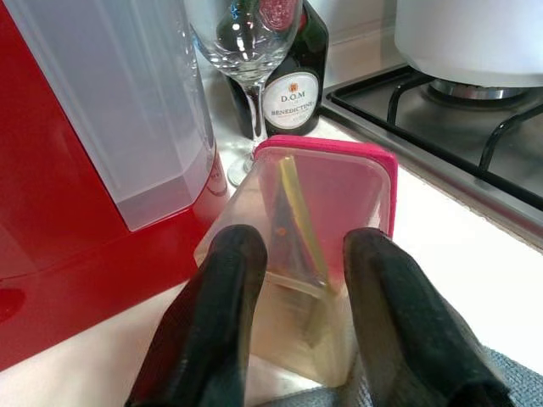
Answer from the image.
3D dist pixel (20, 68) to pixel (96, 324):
14.8 cm
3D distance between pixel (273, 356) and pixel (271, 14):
21.5 cm
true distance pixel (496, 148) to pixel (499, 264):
11.6 cm
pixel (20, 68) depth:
11.2 cm
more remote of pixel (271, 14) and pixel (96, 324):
pixel (271, 14)
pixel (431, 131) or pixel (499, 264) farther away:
pixel (431, 131)
